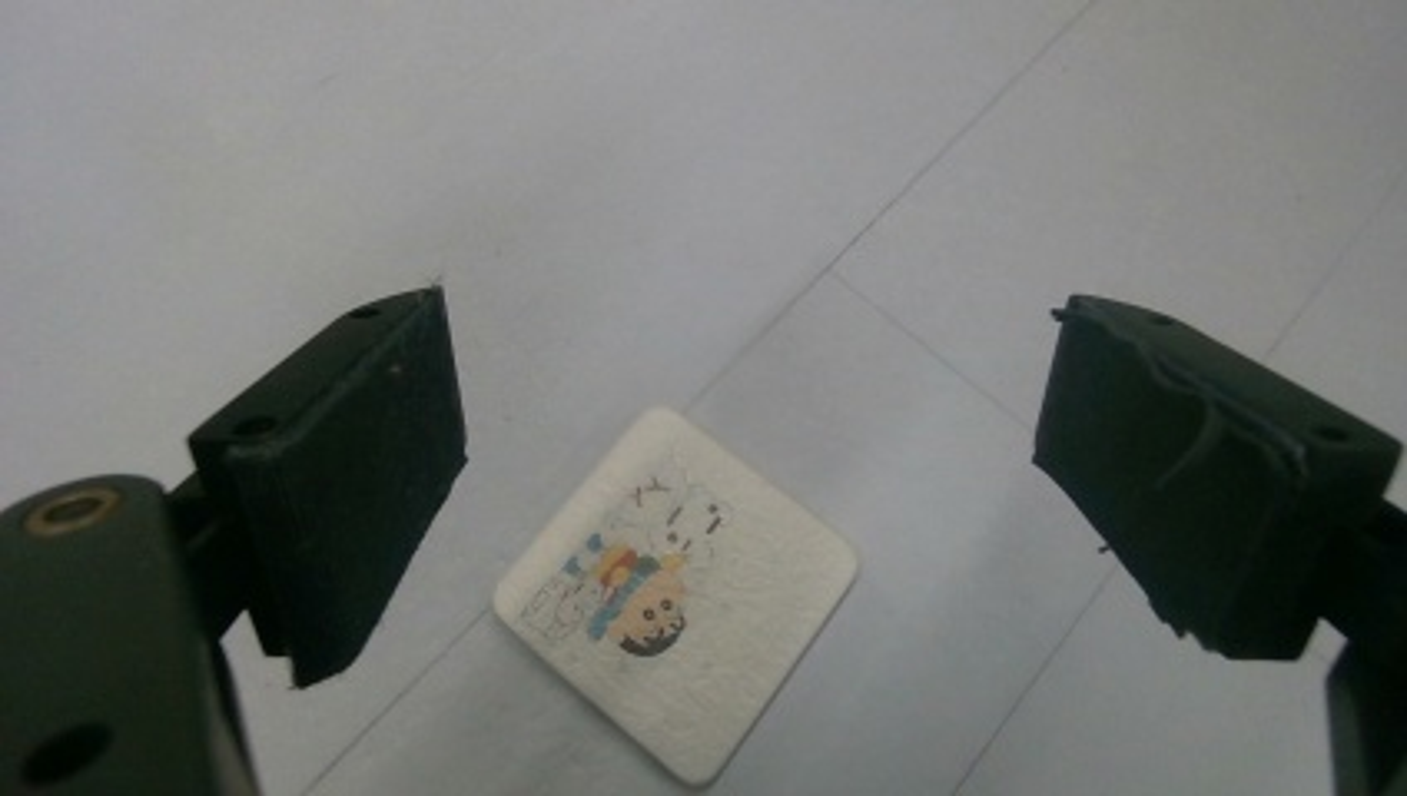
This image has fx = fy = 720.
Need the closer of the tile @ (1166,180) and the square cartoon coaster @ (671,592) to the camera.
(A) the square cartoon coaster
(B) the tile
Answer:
A
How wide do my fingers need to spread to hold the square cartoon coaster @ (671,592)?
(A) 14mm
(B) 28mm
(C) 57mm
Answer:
C
